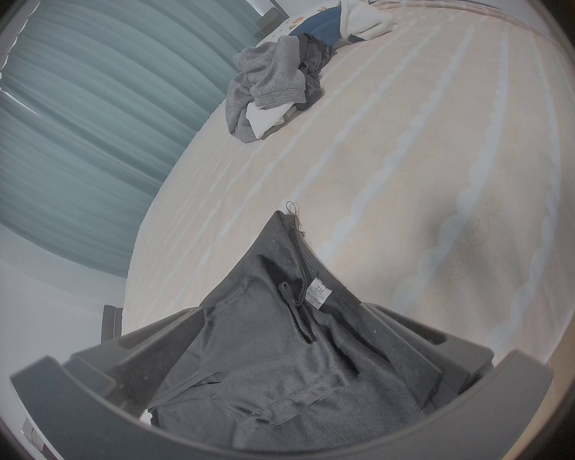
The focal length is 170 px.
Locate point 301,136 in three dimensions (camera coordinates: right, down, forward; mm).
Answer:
(23, -144, 240)

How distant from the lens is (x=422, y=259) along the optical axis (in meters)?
0.104

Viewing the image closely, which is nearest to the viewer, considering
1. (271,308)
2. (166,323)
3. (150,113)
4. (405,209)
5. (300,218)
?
(166,323)

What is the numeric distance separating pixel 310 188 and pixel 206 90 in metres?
1.509

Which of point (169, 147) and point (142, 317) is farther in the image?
point (169, 147)

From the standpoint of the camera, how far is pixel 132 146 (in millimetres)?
996

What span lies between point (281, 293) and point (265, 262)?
0.040 metres

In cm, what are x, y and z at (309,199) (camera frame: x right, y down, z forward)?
(2.6, -3.4, 18.8)

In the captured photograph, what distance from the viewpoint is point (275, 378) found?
11.8 centimetres

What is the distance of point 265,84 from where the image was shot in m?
0.224

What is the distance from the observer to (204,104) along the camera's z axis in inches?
42.44

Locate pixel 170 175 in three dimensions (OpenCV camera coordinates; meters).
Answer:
(-0.784, -0.364, 0.951)

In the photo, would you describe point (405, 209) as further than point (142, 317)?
No

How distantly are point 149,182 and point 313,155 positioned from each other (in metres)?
1.723

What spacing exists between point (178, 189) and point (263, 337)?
69.3 centimetres

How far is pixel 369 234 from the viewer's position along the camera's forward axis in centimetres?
13.7

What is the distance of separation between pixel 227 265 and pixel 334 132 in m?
0.236

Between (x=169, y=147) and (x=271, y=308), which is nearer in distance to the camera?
(x=271, y=308)

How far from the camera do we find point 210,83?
991 millimetres

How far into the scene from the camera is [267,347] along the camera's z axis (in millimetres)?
139

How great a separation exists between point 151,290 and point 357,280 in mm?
605

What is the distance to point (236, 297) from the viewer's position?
7.58 inches

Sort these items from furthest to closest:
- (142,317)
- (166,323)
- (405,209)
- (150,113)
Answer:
(150,113) → (142,317) → (405,209) → (166,323)
